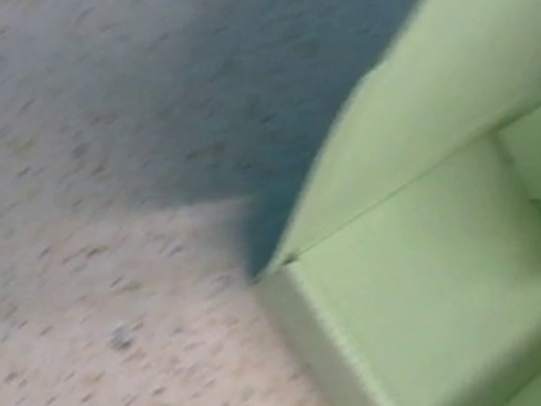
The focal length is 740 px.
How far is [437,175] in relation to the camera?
1.109 feet

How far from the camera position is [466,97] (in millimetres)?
255

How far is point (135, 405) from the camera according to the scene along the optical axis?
24.8 cm

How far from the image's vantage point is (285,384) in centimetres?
27.4

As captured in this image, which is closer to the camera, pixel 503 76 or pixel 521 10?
pixel 521 10

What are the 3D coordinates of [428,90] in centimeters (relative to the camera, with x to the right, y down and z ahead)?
(4.3, -3.1, 21.7)

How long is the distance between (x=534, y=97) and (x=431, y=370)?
4.81 inches

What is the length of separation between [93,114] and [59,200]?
0.038m

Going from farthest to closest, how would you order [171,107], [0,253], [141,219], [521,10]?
[171,107], [141,219], [0,253], [521,10]

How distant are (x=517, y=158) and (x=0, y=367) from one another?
9.60 inches

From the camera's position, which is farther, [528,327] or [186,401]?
[528,327]

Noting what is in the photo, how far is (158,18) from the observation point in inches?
12.02

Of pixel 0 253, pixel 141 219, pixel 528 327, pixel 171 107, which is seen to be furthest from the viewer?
pixel 528 327

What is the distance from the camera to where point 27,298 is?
245mm

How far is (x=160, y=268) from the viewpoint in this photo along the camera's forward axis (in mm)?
269

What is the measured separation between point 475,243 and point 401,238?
0.125 feet

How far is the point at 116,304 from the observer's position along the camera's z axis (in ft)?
0.844

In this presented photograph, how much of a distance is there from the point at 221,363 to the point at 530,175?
0.569 ft

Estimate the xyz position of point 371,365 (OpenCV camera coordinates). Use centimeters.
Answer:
(3.9, 6.4, 29.1)

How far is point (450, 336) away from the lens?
312mm

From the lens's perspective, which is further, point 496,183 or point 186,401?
point 496,183

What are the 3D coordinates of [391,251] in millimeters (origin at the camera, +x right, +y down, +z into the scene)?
(50, 21, 314)

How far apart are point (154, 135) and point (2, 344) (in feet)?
0.324
